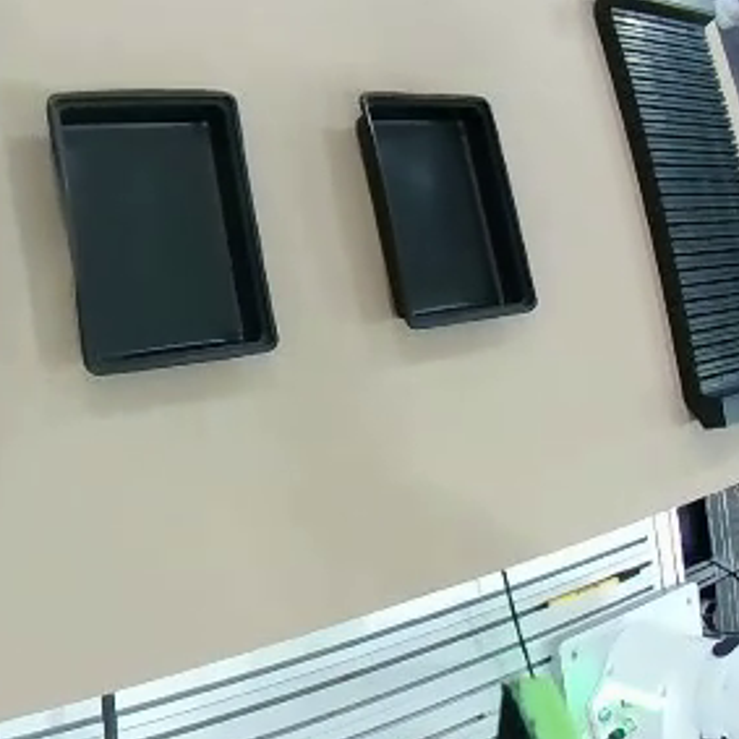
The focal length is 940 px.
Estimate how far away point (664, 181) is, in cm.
87.2
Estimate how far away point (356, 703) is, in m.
0.84
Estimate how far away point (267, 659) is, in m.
0.80
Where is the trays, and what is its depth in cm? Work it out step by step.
Pixel: (163, 233)
Edges: (69, 237), (255, 210)
Size in the image = √((255 − 69)² + (237 − 210)²) = 188 px
Physical size ≈ 13.1 cm
Depth = focal length × physical size / size in the image = 940 × 13.1 / 188 = 65.5 cm
